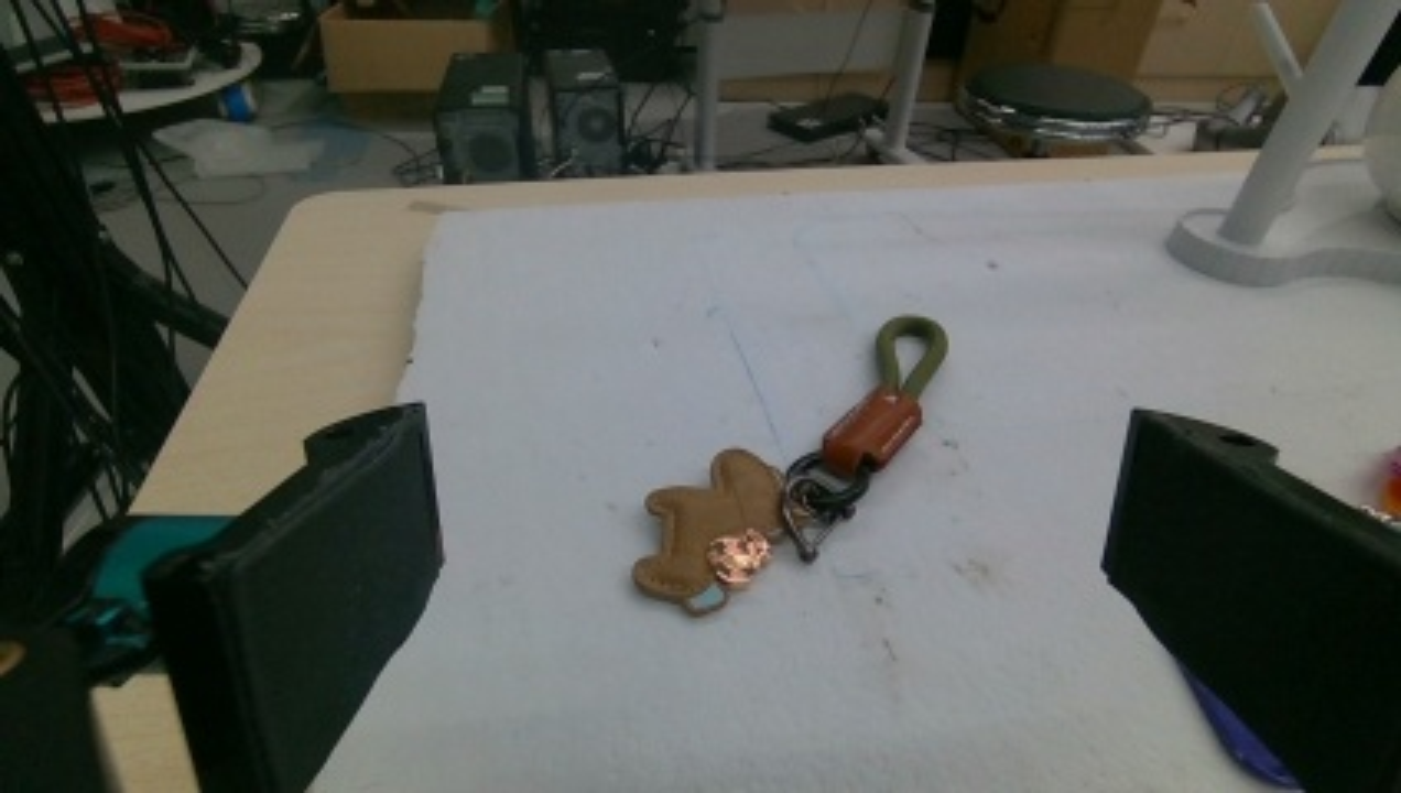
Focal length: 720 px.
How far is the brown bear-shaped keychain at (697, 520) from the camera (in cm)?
21.6
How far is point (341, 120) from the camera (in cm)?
236.7
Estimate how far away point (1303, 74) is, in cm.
32.1
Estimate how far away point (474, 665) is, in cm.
18.5
